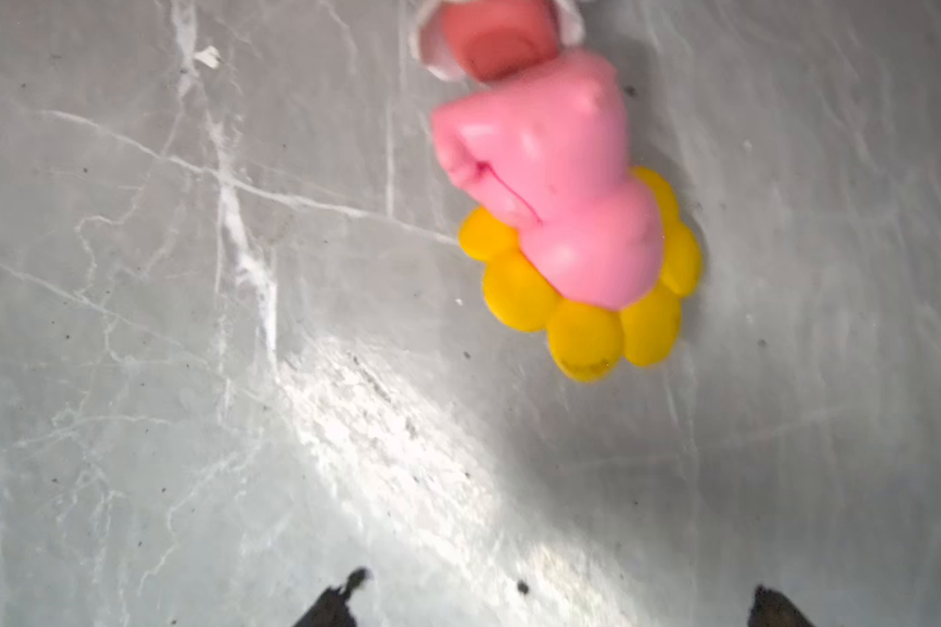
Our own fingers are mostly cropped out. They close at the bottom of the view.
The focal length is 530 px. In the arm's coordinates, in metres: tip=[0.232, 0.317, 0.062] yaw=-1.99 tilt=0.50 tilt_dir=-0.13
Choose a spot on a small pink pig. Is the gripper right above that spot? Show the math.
Small pink pig: at (533, 137)
Spot straight below the gripper: (572, 518)
Gap right in the image ~ -0.003 m
Gap up in the image ~ 0.082 m
Image right, in the arm's axes = (cos(yaw), sin(yaw)) = (cos(-1.99), sin(-1.99)) = (-0.407, -0.913)
Image up, in the arm's axes = (-sin(yaw), cos(yaw)) = (0.913, -0.407)
Move = gap right * image right + gap up * image up = -0.003 * (-0.407, -0.913) + 0.082 * (0.913, -0.407) = (0.076, -0.031) m
Goal = tip + move = (0.232, 0.317) + (0.076, -0.031) = (0.308, 0.286) m
Length of the move = sqrt(0.076**2 + (-0.031)**2) = 0.082 m
Lined up (within 0.02 m)? 0.082 >= 0.02, so no
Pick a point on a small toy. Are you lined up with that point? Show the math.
Small toy: at (587, 249)
Spot straight below the gripper: (572, 518)
Gap right in the image ~ 0.007 m
Gap up in the image ~ 0.063 m
Image right, in the arm's axes = (cos(yaw), sin(yaw)) = (cos(-1.99), sin(-1.99)) = (-0.407, -0.913)
Image up, in the arm's axes = (-sin(yaw), cos(yaw)) = (0.913, -0.407)
Move = gap right * image right + gap up * image up = 0.007 * (-0.407, -0.913) + 0.063 * (0.913, -0.407) = (0.055, -0.032) m
Goal = tip + move = (0.232, 0.317) + (0.055, -0.032) = (0.287, 0.285) m
Length of the move = sqrt(0.055**2 + (-0.032)**2) = 0.064 m
Lined up (within 0.02 m)? 0.064 >= 0.02, so no
